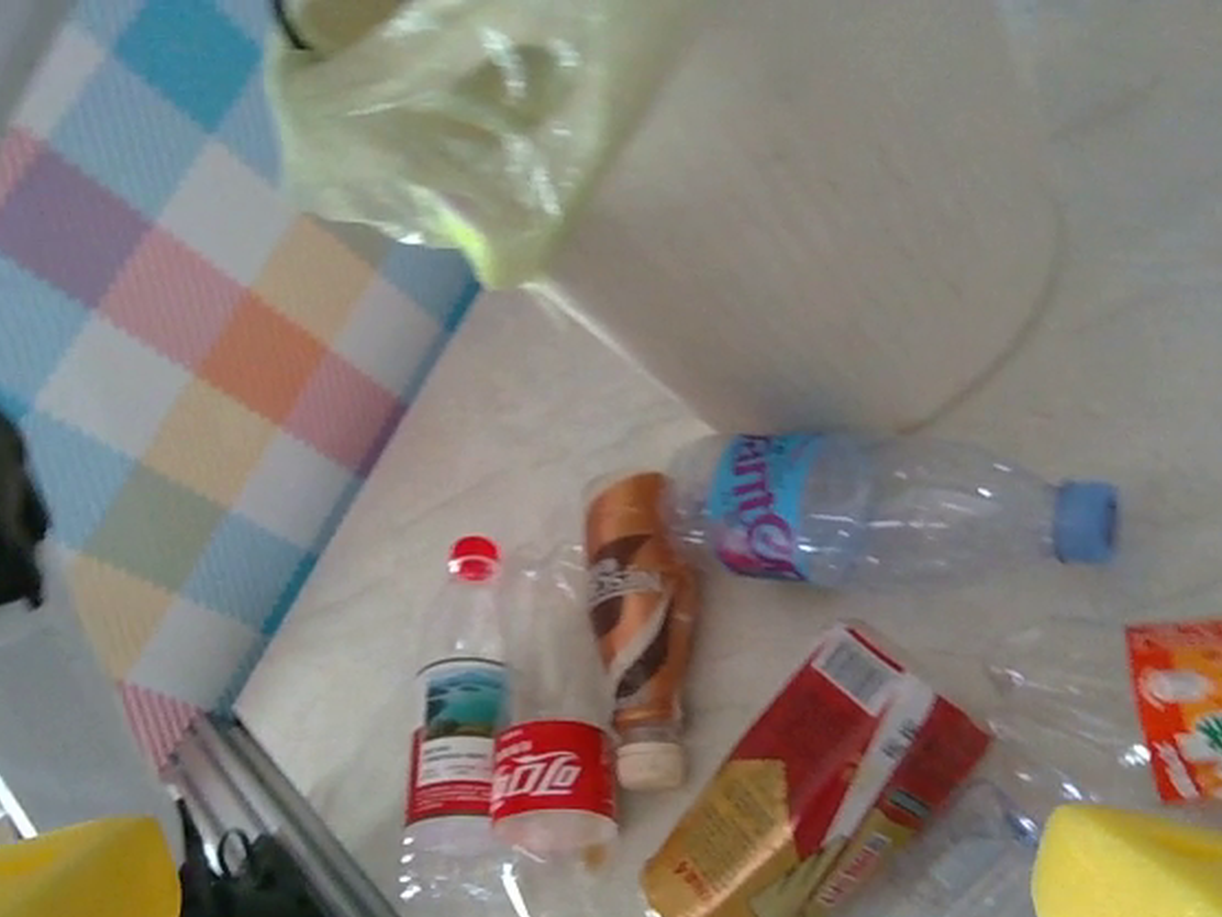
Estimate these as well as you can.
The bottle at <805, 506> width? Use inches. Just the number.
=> 2.6
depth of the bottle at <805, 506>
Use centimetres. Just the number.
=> 37.3
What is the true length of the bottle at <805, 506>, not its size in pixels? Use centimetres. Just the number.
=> 18.9
